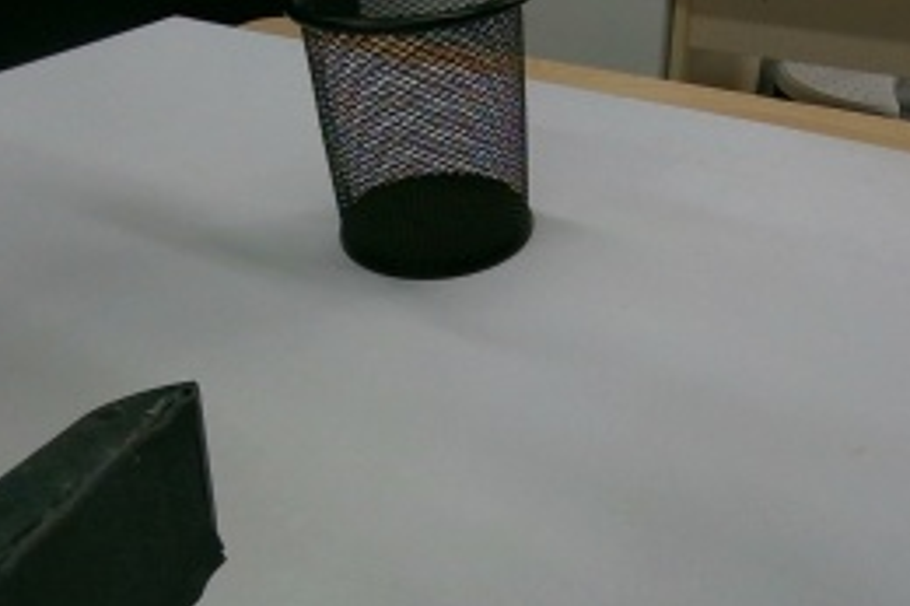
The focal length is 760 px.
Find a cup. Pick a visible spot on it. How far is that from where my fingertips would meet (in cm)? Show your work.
Where the fingertips would meet: pixel (562, 418), depth ≈ 11.2 cm
Cup: pixel (418, 110), depth ≈ 26.3 cm
Ahead = object depth - fingertip depth = 26.3 - 11.2 = 15.1 cm
Right of the fingertips ≈ -3.8 cm
Down from the fingertips ≈ -9.5 cm
Straight-line distance = sqrt(ahead^2 + right^2 + down^2) = sqrt(15.1^2 + (-3.8)^2 + (-9.5)^2) = 18.2 cm
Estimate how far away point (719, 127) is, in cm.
40.8
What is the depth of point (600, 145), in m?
0.396
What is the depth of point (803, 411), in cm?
23.5
